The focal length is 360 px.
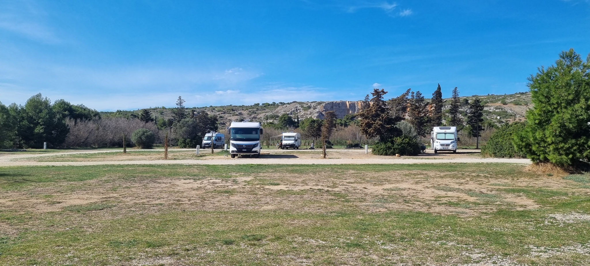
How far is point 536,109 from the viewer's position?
14914 millimetres

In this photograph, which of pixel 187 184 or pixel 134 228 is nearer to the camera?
pixel 134 228

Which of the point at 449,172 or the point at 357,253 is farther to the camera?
the point at 449,172

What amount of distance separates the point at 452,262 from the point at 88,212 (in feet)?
22.2

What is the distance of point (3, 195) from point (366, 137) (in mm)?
29124

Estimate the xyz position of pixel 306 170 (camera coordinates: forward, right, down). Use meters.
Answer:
(16.77, 0.56, 1.77)

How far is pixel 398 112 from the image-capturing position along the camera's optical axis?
4666 centimetres

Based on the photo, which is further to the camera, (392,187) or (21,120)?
(21,120)

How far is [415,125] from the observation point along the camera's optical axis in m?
45.7

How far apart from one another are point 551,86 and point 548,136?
2060mm

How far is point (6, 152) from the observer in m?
32.5

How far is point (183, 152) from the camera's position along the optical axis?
36000 millimetres

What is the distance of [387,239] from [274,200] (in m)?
4.31

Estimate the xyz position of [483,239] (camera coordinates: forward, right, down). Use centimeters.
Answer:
(521, 273, 155)

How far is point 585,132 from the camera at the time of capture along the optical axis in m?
14.2

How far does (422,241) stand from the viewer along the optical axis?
517 cm

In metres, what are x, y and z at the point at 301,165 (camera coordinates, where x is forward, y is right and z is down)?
(19.73, 0.36, 1.77)

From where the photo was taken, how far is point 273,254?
4555 millimetres

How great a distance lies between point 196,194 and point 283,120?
65.2 meters

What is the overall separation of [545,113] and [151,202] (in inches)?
598

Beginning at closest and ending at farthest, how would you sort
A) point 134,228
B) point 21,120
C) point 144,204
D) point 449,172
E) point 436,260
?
1. point 436,260
2. point 134,228
3. point 144,204
4. point 449,172
5. point 21,120

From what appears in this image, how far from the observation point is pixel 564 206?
26.4 ft

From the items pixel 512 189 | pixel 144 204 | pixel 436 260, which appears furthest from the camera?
pixel 512 189
